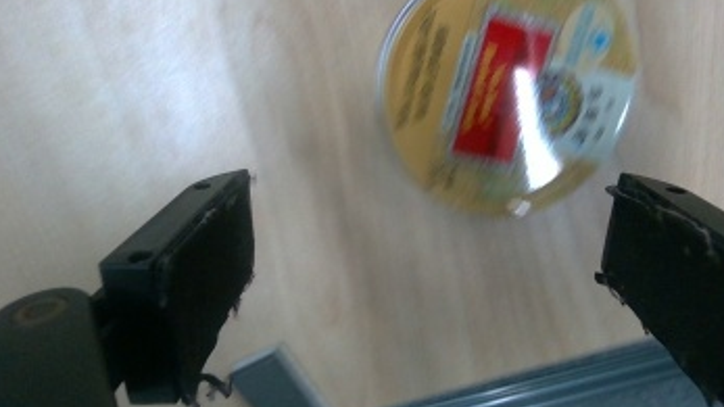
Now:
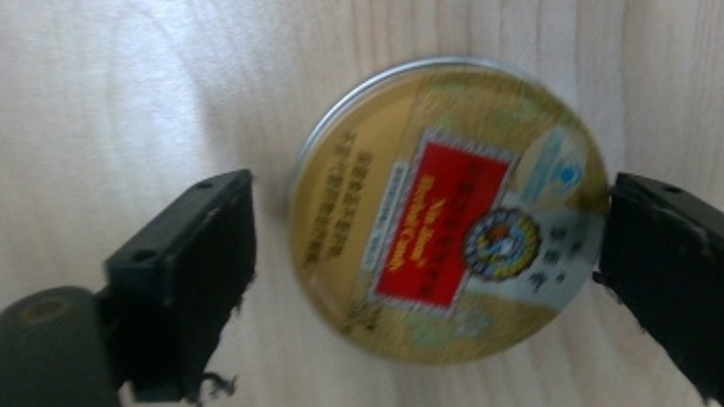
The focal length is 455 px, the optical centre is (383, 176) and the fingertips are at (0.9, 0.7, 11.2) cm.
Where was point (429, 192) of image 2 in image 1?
[493, 59]
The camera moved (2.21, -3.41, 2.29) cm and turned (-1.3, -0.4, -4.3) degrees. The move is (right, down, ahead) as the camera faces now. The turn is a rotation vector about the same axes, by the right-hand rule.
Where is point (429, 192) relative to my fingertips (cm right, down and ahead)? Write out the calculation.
In image 1: (493, 59)
Lens distortion: small
Corrected for the turn = (493, 59) rotated by (1.3, 0.4, 4.3) degrees = (506, 57)
Shift in y = 57 - 192 = -135 px
Pixels from centre = 57 - 176 = -119 px
Depth = (focal length * move down - pixels from centre * move ahead) / shift = (455 * (-3.41) - (-119) * 2.29) / (-135) = (-1551.55 - (-272.51)) / (-135) = -1279.04 / (-135) = 9.5 cm
Right of the camera = (x - centre x) * depth / focal length = (429 - 383) * 9.5 / 455 = 1.0 cm
Down from the camera = (y - centre y) * depth / focal length = (192 - 176) * 9.5 / 455 = 0.3 cm
Offset = (right, down, depth) - fingertips = (1.0, 0.3, 9.5) - (0.9, 0.7, 11.2) = (0.1, -0.4, -1.7) cm
Is that point where the fingertips would close? yes
